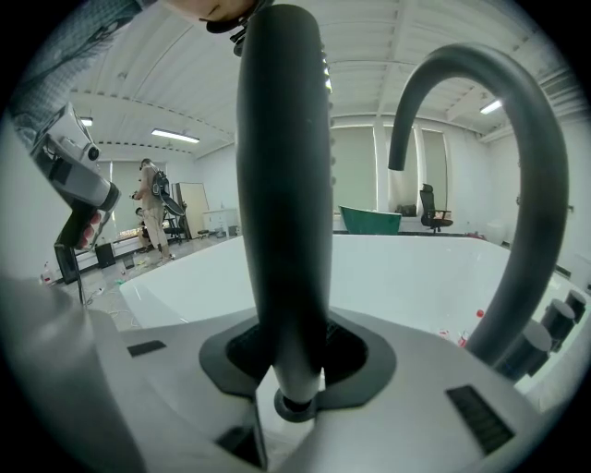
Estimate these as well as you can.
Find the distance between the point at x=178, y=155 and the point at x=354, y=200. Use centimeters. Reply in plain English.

Straight-line distance, the point at x=178, y=155 to the point at x=354, y=200: 592 centimeters.

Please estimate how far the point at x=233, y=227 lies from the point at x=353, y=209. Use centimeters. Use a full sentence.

The point at x=233, y=227 and the point at x=353, y=209 are 339 centimeters apart.

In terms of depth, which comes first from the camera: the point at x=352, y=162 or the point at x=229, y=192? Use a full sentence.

Measured from the camera, the closer of the point at x=352, y=162 and the point at x=229, y=192 is the point at x=352, y=162.

